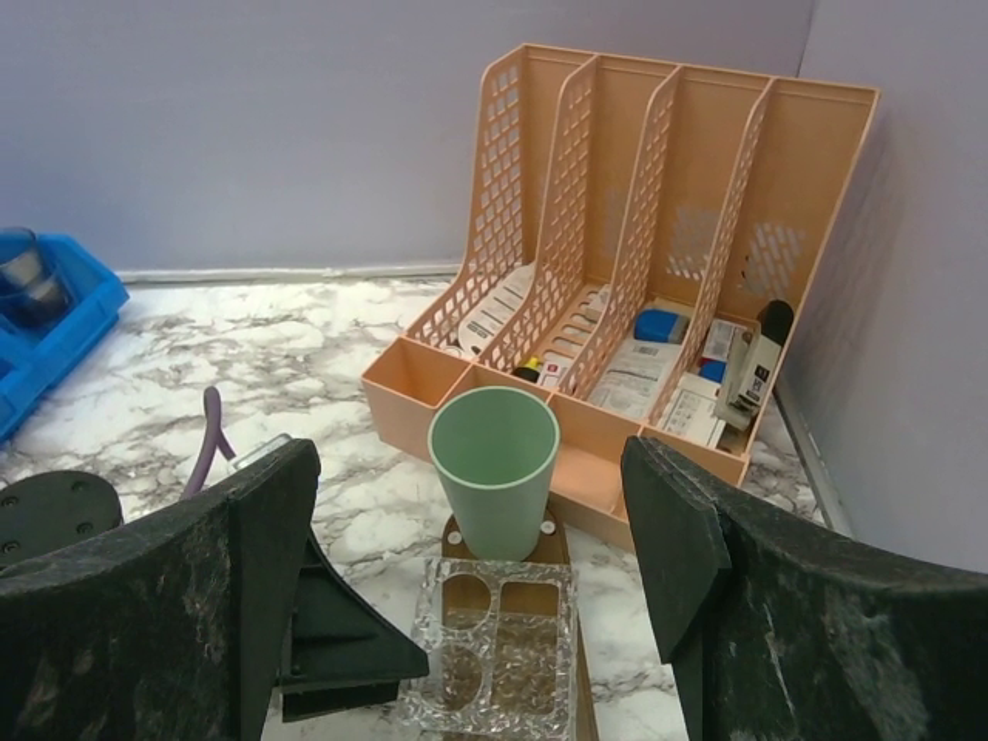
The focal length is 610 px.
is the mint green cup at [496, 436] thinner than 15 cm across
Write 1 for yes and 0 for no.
1
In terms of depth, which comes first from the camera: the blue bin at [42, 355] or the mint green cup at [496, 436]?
The mint green cup, I think.
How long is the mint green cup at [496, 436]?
Roughly 12.6 cm at its longest.
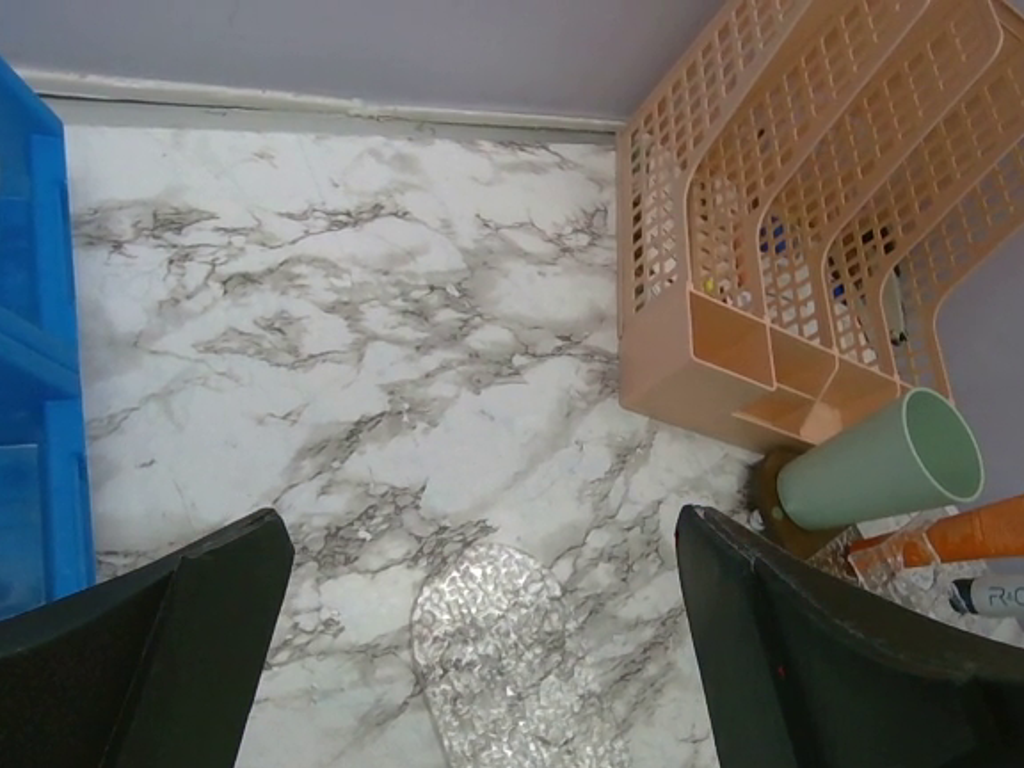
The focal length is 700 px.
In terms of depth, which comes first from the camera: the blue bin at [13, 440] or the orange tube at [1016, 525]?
The blue bin, I think.
